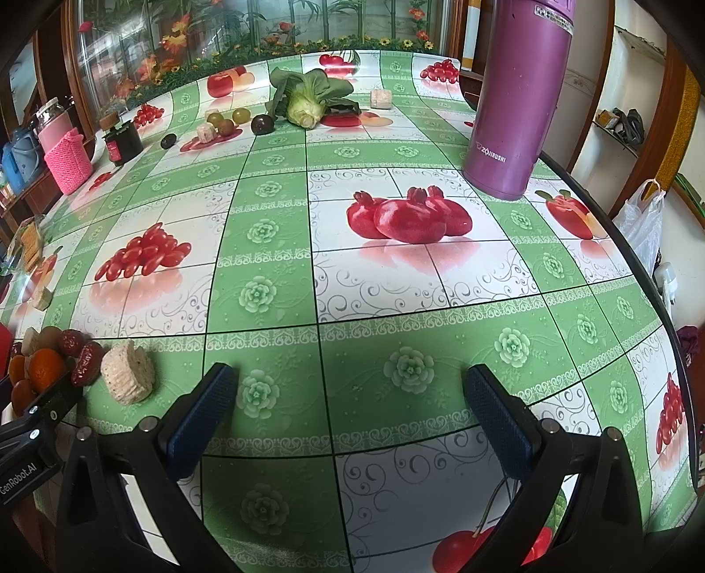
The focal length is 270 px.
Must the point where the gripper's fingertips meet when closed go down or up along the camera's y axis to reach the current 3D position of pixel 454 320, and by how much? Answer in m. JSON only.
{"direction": "up", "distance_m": 0.022}

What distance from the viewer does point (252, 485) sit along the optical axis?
8.1cm

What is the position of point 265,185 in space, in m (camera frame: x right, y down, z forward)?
(-0.066, -0.083, 0.194)

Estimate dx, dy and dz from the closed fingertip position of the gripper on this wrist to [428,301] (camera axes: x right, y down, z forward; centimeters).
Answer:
(3.9, -3.1, 0.5)

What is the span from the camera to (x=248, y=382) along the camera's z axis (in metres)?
0.11

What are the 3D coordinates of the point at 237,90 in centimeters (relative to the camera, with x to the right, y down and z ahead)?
(-19.4, -34.9, 34.6)

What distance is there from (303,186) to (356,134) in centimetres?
11.9

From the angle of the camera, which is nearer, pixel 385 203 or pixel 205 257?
pixel 205 257

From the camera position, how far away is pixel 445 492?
7.9 cm

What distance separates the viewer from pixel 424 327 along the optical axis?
12.6 centimetres

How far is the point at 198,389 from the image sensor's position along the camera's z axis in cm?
8.3

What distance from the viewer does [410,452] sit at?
0.09 metres

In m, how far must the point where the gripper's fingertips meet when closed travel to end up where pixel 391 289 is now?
0.04

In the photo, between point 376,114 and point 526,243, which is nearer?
point 526,243

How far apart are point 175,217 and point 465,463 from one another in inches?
9.44

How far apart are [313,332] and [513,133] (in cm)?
19.8

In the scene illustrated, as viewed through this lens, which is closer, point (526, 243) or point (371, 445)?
point (371, 445)

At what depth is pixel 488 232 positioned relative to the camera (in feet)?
0.55

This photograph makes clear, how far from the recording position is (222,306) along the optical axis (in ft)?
0.43

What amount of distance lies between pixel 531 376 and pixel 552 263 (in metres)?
0.09

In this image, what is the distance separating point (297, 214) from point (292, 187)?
0.04 m

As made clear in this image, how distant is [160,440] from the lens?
5.6 cm

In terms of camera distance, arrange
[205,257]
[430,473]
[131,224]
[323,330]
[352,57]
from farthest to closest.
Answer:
1. [352,57]
2. [131,224]
3. [205,257]
4. [323,330]
5. [430,473]

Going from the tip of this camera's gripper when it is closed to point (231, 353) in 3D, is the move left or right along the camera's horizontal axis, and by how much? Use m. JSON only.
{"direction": "left", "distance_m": 0.057}

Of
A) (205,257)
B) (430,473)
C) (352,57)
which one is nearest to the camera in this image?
(430,473)

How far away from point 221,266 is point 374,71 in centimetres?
43.8

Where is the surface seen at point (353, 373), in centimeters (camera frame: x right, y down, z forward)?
(0.2, 3.5, 11.2)
